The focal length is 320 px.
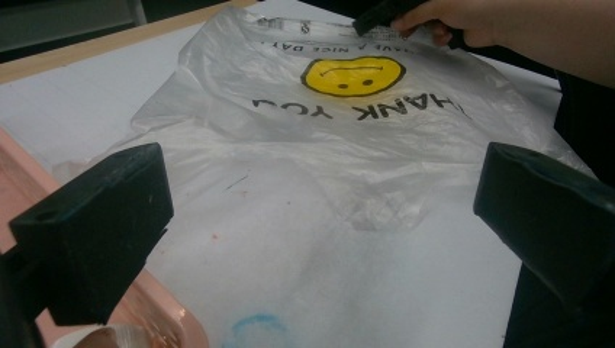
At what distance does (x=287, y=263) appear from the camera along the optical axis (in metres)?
0.208

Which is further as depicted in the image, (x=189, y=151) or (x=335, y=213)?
(x=189, y=151)

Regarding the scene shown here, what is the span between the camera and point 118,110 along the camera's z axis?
1.030 ft

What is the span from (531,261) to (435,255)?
15.7cm

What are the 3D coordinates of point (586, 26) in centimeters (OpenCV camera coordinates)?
(26.4, -14.0, 29.6)

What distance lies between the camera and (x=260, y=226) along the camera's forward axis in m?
0.227

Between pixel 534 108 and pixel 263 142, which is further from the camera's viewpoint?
pixel 534 108

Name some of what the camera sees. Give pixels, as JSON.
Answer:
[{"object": "clear plastic bag", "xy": [327, 189]}]

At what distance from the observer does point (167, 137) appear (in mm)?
290

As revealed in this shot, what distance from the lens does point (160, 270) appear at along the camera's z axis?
0.653 feet

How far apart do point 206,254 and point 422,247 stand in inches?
5.90

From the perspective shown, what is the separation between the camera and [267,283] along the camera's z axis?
0.650 ft

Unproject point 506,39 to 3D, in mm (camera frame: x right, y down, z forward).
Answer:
(226, -153, 354)

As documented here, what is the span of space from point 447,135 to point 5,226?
36.8 cm

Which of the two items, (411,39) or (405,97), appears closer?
(405,97)

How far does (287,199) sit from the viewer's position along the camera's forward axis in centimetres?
24.7

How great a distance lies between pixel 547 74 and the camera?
438 millimetres

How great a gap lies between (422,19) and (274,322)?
1.279 feet
